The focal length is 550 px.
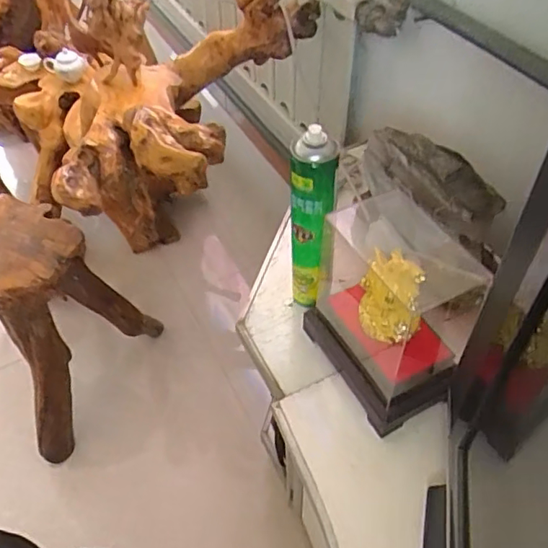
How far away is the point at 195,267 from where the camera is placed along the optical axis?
1.79 metres

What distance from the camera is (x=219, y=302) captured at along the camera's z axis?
2021mm

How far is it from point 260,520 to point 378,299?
0.78 meters

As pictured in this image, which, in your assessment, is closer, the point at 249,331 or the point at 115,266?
the point at 249,331

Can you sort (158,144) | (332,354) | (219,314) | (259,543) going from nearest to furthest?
(332,354) → (158,144) → (259,543) → (219,314)

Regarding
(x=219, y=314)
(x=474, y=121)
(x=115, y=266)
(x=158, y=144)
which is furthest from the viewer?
(x=219, y=314)

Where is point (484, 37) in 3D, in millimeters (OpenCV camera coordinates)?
(371, -417, 979)

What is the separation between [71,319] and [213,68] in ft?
2.55

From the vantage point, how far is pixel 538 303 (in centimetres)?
43.5

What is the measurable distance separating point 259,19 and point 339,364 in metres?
0.83

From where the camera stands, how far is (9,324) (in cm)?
116.1

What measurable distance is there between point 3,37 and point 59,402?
1427 millimetres

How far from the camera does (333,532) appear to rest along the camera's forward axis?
2.321 ft

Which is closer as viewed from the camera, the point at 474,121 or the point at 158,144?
the point at 158,144

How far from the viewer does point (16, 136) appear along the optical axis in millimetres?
2107

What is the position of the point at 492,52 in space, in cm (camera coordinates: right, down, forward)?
(38.0, -38.4, 96.3)

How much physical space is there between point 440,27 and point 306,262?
0.54 m

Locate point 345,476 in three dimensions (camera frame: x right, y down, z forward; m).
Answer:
(0.097, 0.276, 0.753)

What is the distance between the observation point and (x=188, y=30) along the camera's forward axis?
85.52 inches

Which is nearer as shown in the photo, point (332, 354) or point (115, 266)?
point (332, 354)

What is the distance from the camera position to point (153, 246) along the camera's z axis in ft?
5.84

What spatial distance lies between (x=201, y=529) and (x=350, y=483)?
62.9cm

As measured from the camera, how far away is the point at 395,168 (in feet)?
3.02
